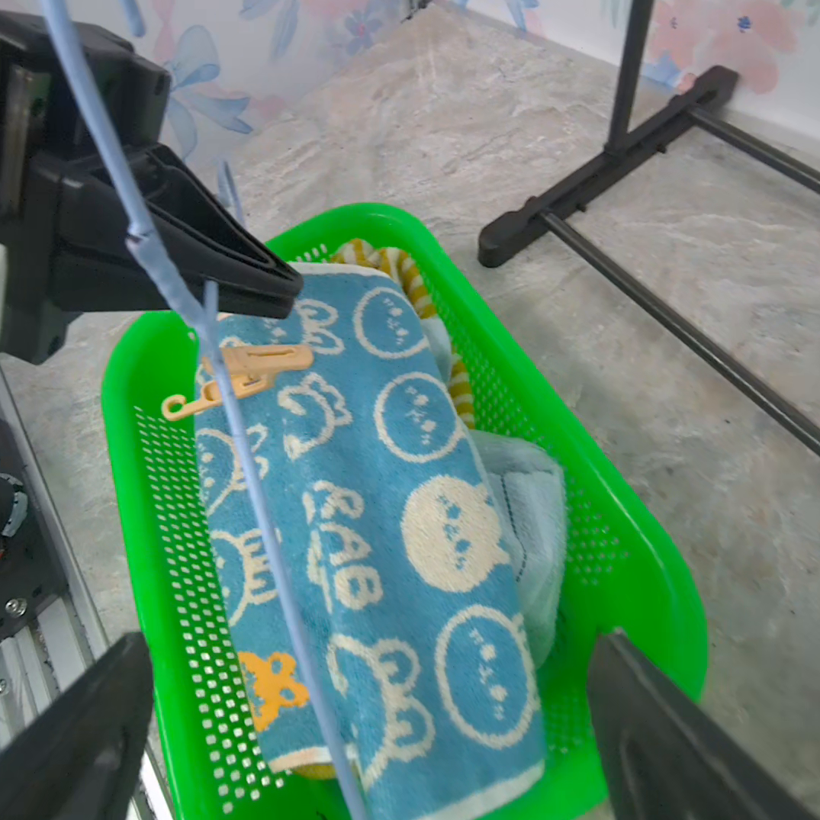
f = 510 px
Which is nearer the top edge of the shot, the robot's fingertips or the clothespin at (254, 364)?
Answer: The clothespin at (254, 364) is nearer the top of the shot than the robot's fingertips.
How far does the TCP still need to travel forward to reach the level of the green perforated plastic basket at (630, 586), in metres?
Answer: The green perforated plastic basket is 0.132 m ahead.
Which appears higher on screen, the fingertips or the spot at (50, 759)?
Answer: The fingertips are higher in the photo.
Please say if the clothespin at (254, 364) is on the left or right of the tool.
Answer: left
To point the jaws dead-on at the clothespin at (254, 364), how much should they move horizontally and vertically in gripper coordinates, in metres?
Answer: To line the gripper up with the clothespin at (254, 364) in its own frame, it should move 0.066 m to the left and 0.024 m down.
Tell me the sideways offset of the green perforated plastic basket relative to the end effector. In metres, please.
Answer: 0.129 m to the right or so.
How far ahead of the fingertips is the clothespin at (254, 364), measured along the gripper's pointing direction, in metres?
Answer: That'd be 0.166 m.
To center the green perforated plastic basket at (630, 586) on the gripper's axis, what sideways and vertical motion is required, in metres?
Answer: Move the gripper 0.129 m to the right and 0.127 m down.
